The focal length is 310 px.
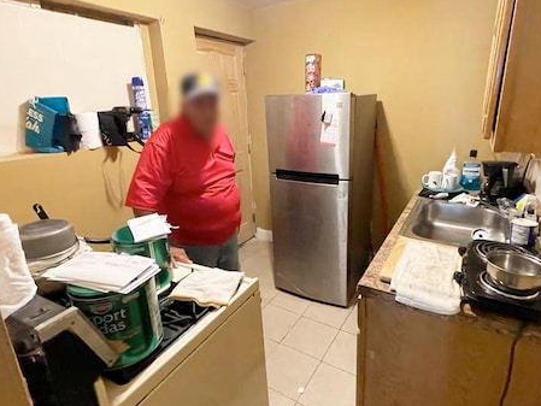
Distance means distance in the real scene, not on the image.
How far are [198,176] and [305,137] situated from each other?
0.80m

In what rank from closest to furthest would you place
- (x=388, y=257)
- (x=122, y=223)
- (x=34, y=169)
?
(x=388, y=257)
(x=34, y=169)
(x=122, y=223)

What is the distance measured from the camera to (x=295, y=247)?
225cm

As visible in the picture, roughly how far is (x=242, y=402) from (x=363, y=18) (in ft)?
7.71

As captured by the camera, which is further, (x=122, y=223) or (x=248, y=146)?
(x=248, y=146)

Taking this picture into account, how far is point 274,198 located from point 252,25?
59.2 inches

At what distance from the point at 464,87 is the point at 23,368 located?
7.79 feet

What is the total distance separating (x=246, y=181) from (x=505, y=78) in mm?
2512

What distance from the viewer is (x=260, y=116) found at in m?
2.84

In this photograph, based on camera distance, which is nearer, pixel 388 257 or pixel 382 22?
pixel 388 257

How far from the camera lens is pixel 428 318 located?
893mm

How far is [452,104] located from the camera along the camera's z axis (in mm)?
1979

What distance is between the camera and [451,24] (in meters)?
1.85

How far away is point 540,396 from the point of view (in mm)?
785

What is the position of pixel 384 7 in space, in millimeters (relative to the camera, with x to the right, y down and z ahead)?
(790, -1338, 2030)

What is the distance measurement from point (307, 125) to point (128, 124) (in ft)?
3.44

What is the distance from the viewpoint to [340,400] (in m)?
1.51

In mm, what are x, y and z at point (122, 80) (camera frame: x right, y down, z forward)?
(-859, -728, 1892)

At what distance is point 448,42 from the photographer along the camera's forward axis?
6.20 ft

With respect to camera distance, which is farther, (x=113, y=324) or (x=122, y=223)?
(x=122, y=223)

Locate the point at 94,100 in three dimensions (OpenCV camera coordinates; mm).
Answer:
(-954, -568, 1784)

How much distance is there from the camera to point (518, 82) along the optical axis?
0.59 meters

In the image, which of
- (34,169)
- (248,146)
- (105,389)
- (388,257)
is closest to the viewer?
(105,389)
